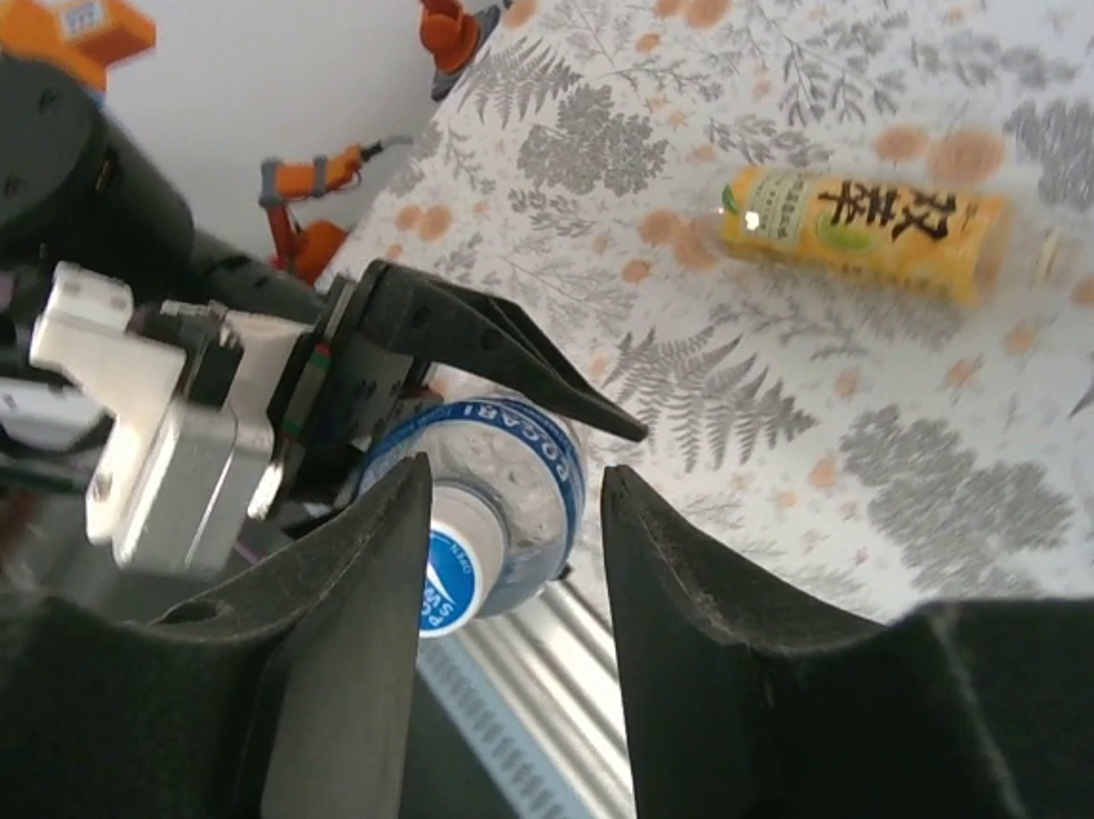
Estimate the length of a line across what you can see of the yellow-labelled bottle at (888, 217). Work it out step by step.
Real span ~ 5.7 cm
Endpoints: (880, 279), (894, 181)
Span in pixels = sqrt((894 - 880)**2 + (279 - 181)**2) = 99 px
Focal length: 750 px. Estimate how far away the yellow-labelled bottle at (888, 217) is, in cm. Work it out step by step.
Distance from the camera = focal length * real span / span in pixels = 750 * 5.7 / 99 = 43.2 cm
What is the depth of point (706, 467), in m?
0.501
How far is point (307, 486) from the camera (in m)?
0.248
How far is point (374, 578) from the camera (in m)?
0.092
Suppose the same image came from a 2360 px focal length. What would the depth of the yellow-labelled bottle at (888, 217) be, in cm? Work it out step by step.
Distance from the camera = focal length * real span / span in pixels = 2360 * 5.7 / 99 = 135.9 cm
